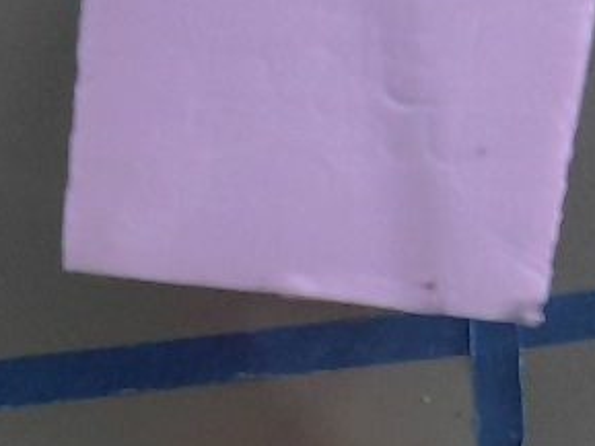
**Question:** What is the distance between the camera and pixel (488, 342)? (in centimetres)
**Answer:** 18.5 cm, roughly.

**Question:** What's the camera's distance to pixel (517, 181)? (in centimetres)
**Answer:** That's 12.1 cm.

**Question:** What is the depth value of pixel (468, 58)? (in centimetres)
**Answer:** The depth is 11.9 cm.

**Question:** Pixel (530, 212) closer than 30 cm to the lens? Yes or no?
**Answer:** Yes

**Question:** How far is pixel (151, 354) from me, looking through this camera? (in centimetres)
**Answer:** It's 17.8 cm away.

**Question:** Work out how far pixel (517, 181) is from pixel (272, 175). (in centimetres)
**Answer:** approx 3.1 cm

